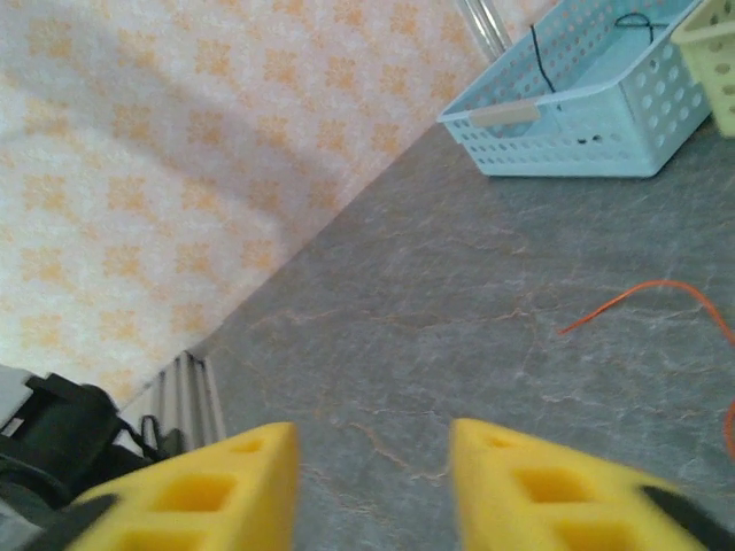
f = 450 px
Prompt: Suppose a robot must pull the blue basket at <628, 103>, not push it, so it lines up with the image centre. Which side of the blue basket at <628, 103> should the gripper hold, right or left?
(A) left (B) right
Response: A

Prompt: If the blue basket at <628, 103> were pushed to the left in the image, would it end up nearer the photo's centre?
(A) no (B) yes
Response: B

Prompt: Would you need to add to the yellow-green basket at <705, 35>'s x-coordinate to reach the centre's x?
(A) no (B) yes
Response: A

